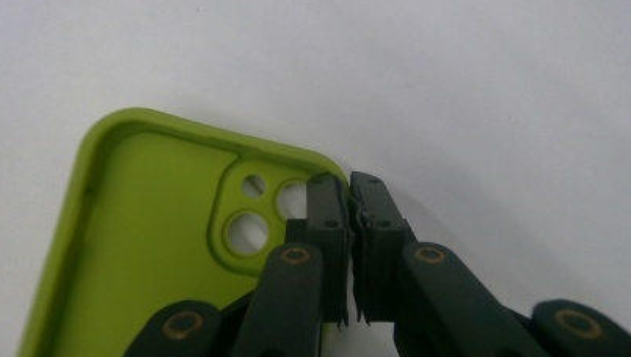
When you look at this picture and think about how far things are from the camera, which would you say is nearer, the spot at pixel (396, 60) or the case at (154, 244)?

I'd say the case at (154, 244).

Report the point-to-point distance between the case at (154, 244) and the spot at pixel (495, 13).

137 mm or so.

Could you estimate how far the spot at pixel (104, 139) is from the camera?

Looks like 89 mm.

What is the distance between the camera and the spot at pixel (581, 269)?

It's about 111 mm away.

